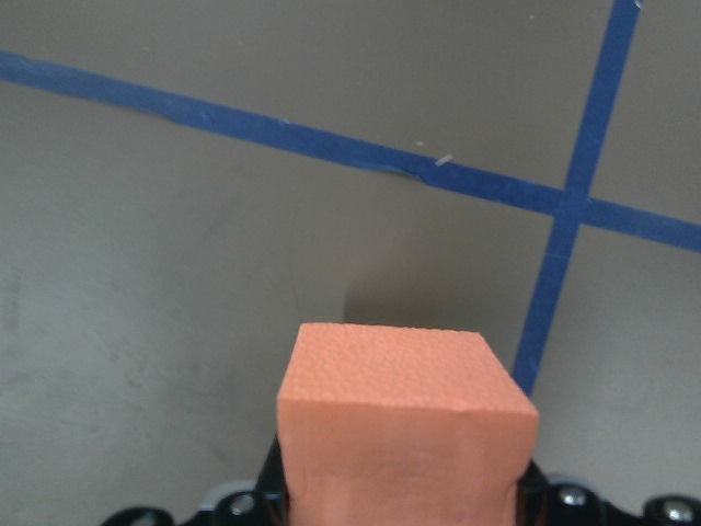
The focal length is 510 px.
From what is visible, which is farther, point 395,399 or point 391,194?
point 391,194

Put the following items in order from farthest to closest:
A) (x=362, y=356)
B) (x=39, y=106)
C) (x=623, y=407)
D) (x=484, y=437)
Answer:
(x=623, y=407) > (x=39, y=106) > (x=362, y=356) > (x=484, y=437)

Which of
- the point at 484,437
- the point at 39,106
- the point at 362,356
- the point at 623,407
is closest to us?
the point at 484,437

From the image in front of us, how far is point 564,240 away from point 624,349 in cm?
4.9

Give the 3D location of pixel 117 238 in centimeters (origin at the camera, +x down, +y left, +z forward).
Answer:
(-1.0, 8.5, 18.4)

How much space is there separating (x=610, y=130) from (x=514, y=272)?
6.0cm

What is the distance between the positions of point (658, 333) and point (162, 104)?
20.1 centimetres

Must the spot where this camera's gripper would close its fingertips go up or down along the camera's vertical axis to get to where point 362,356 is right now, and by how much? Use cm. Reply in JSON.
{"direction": "up", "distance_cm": 3.3}

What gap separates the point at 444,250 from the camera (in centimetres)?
18.7

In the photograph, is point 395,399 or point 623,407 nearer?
point 395,399

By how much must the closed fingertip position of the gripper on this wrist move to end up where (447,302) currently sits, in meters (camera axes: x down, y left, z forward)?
(-0.044, -0.023, 0.030)

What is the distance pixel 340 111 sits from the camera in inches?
7.03

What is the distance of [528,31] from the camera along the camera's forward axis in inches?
6.90

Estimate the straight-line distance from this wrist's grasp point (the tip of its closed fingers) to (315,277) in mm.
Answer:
65

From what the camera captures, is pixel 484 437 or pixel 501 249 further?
pixel 501 249

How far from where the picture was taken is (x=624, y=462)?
0.661ft

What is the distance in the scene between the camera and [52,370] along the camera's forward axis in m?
0.19

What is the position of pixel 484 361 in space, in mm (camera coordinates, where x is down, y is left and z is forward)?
(27, -37, 142)

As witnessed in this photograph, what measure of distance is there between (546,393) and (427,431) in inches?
3.95

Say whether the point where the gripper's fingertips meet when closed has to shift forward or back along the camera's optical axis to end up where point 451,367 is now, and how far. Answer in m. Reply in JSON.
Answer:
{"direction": "back", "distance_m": 0.024}

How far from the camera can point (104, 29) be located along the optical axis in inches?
6.80

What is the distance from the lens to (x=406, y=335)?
15.6 cm

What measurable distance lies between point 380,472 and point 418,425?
1.4cm

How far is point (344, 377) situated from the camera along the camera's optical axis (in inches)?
4.98

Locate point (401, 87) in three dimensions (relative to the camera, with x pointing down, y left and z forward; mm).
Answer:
(-62, -17, 178)

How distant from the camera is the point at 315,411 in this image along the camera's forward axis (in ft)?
0.38

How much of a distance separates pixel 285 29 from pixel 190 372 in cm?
12.9
